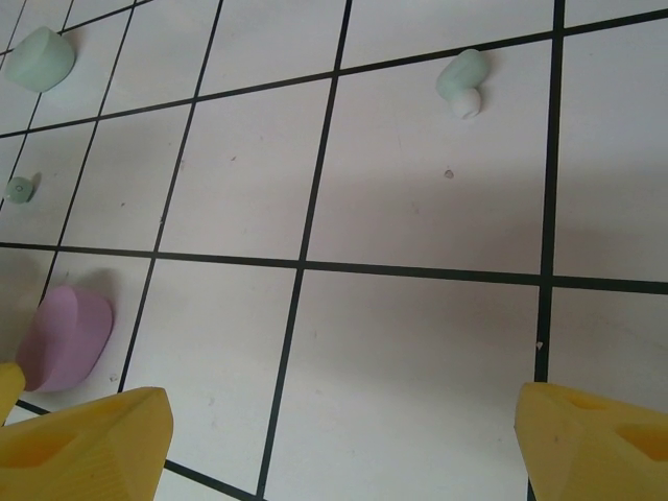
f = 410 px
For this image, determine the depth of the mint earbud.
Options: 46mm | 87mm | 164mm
164mm
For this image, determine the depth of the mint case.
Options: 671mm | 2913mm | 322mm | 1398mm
322mm
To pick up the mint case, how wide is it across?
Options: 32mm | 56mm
56mm
